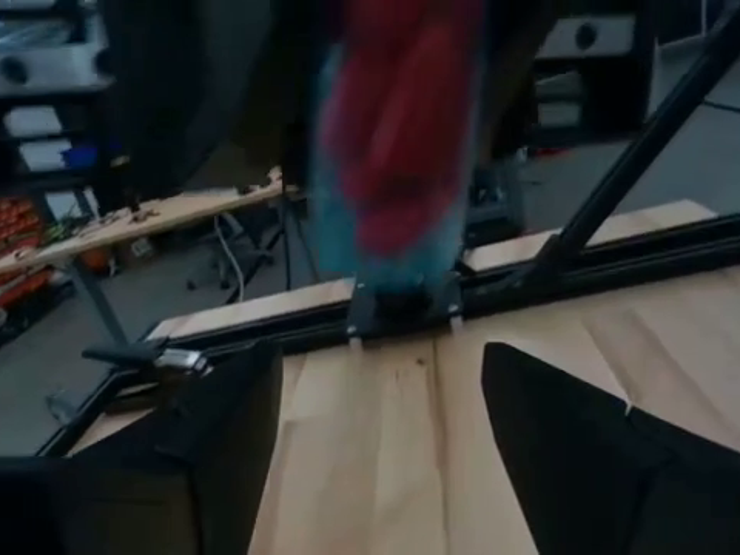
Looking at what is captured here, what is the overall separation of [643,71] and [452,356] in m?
0.358

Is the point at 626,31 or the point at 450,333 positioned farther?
the point at 450,333

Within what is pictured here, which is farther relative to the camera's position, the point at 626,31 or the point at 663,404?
the point at 663,404

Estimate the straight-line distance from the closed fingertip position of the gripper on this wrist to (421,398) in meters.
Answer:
0.335

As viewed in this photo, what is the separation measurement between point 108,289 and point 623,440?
4524mm

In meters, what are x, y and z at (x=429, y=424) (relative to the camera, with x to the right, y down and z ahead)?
(0.047, 0.117, 0.399)

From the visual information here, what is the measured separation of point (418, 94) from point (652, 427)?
0.055m

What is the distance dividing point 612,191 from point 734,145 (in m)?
3.181

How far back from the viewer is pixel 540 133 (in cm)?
15.7

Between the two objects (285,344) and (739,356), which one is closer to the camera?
(739,356)

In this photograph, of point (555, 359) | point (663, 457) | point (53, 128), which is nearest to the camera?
point (663, 457)

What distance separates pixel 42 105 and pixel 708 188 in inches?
115.87

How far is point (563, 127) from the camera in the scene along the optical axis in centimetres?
15.6

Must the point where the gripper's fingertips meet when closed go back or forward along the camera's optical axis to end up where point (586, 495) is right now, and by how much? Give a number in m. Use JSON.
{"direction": "back", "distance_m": 0.038}

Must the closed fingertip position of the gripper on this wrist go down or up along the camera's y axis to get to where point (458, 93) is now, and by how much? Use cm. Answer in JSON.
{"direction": "up", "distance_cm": 4.4}

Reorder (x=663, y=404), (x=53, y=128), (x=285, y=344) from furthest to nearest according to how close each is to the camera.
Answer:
(x=285, y=344) → (x=663, y=404) → (x=53, y=128)

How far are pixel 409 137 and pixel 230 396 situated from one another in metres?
0.046

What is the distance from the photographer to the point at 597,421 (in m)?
0.071

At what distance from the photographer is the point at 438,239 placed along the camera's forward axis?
72 millimetres

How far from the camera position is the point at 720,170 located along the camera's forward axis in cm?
266.5

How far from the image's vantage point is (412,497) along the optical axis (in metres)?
0.338

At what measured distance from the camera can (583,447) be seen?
7.2cm

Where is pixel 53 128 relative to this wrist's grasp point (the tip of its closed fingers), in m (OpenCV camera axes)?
(-0.086, -0.058, 0.013)

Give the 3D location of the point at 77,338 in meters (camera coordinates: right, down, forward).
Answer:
(-2.026, 0.421, 3.348)

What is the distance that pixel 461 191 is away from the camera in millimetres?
71

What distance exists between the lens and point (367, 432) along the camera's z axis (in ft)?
1.348

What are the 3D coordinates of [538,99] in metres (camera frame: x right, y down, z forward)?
(0.051, -0.054, 0.153)
